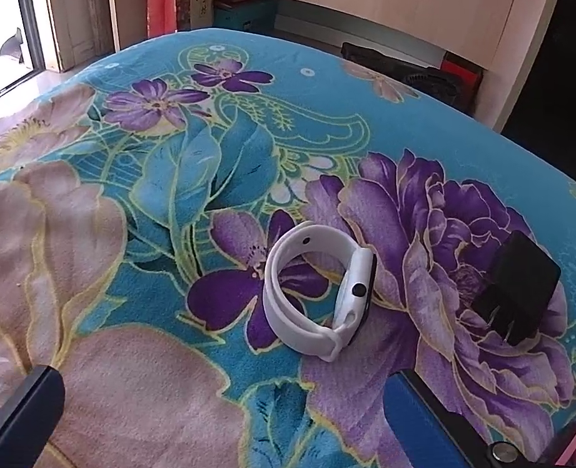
need distance the point at (116, 435) to the point at (127, 389)
In centimetres, please. Answer in JSON.
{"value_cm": 1.9}
what depth is the point at (95, 209) at
In centimetres, please. Answer in JSON.
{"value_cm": 17.1}
So how far away from us is the point at (127, 389) in this picture (centimetres)? Answer in JSON.
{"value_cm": 13.0}
Can you tell if the point at (136, 375) is more than 6 cm away from the camera? Answer in JSON.
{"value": true}
how far away is the point at (116, 435) from the camera in this shot
In centimetres, please. Answer in JSON.
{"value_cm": 11.7}
How do the point at (438, 329) and the point at (397, 224) compare, which is closer to the camera? Answer in JSON.
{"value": "point at (438, 329)"}
